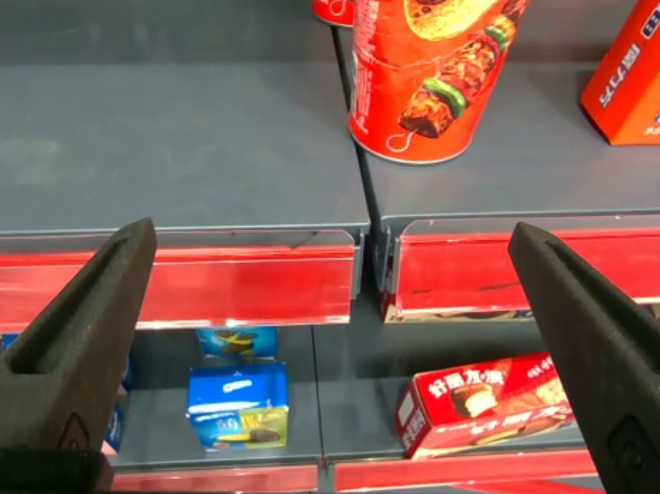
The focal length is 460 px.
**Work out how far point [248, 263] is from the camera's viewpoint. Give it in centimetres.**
19.9

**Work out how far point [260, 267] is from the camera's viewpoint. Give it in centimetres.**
20.0

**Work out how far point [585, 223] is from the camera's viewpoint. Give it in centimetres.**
21.4

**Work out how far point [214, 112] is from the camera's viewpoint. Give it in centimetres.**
25.0

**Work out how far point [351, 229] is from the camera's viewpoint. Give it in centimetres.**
20.7

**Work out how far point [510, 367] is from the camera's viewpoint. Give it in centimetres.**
46.8

